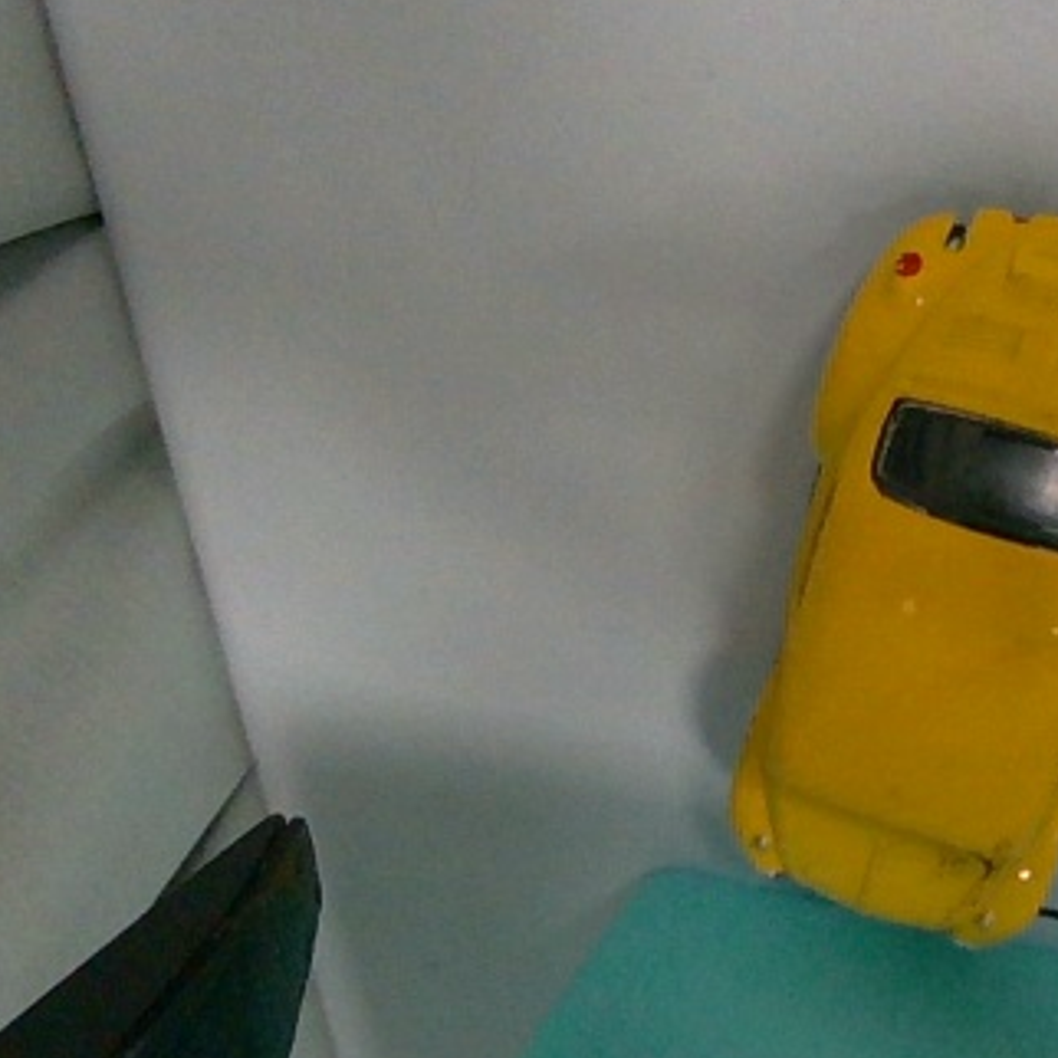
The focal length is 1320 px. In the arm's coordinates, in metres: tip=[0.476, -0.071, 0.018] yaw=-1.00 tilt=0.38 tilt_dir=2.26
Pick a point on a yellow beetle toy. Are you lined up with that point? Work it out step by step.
Yellow beetle toy: pixel (987, 583)
Spot straight below the gripper: (957, 524)
Gap right in the picture ≈ 0.005 m
Gap up in the picture ≈ -0.005 m
Picture right, in the arm's axes = (cos(yaw), sin(yaw)) = (cos(-1.00), sin(-1.00)) = (0.540, -0.841)
Picture up, in the arm's axes = (-sin(yaw), cos(yaw)) = (0.841, 0.540)
Move = gap right · picture right + gap up · picture up = 0.005 · (0.540, -0.841) + (-0.005) · (0.841, 0.540) = (-0.002, -0.007) m
Target = tip + move = (0.476, -0.071) + (-0.002, -0.007) = (0.474, -0.078) m
Distance to move = √((-0.002)² + (-0.007)²) = 0.007 m
Lined up (within 0.02 m)? 0.007 < 0.02, so yes
